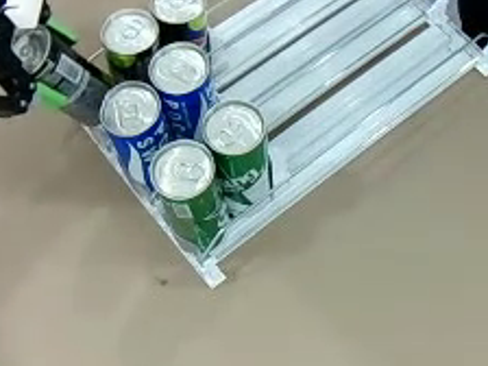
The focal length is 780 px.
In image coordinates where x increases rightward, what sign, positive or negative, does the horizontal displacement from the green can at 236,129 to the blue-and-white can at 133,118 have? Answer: negative
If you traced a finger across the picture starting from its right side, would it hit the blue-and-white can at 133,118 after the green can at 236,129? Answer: yes
